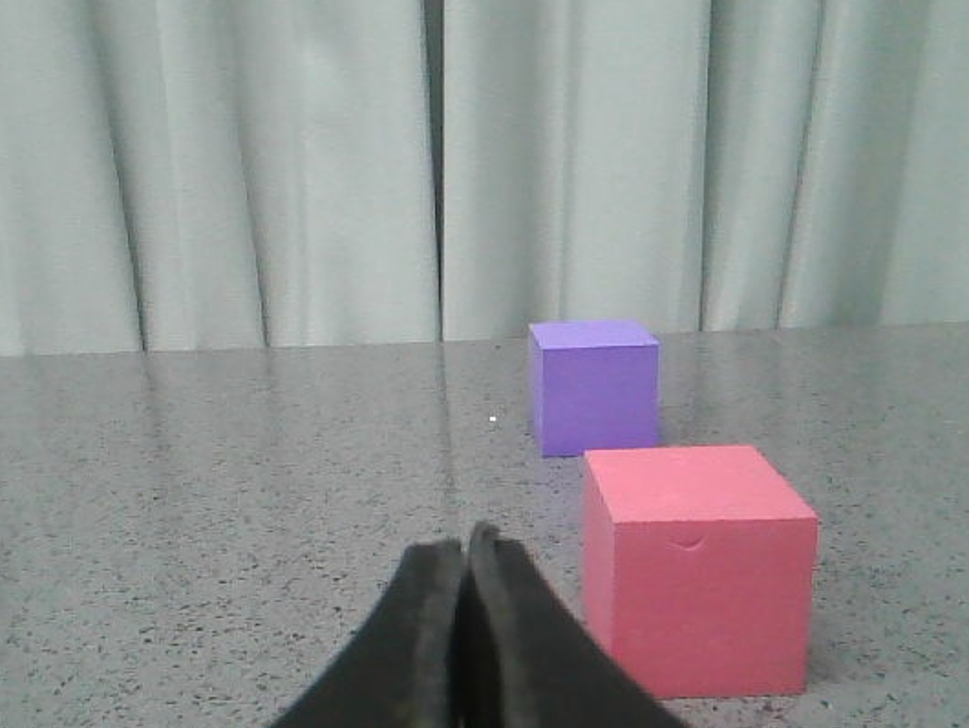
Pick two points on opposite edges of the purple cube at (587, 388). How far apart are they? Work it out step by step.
True size ≈ 6.4 cm
Edges: (532, 388), (657, 388)
Size in the image = 657 - 532 = 125 px
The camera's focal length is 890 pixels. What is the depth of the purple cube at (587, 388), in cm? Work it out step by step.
Depth = focal length · true size / size in the image = 890 · 6.4 / 125 = 45.6 cm
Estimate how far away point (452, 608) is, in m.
0.098
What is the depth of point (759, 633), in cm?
27.0
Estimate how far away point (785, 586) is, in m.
0.265
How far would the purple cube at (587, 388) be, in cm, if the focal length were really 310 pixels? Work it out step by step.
Depth = focal length · true size / size in the image = 310 · 6.4 / 125 = 15.9 cm
